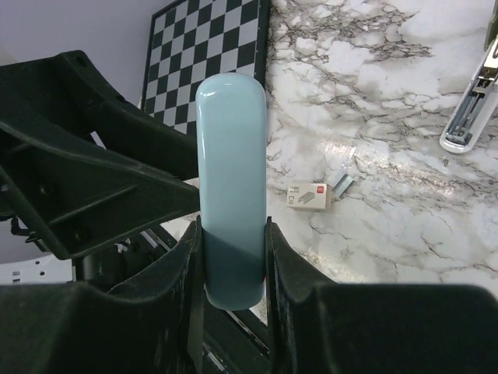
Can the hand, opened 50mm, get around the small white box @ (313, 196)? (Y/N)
Y
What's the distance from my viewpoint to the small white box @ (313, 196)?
The camera is 372mm from the small white box @ (313, 196).
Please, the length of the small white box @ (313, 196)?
It measures roughly 57mm.
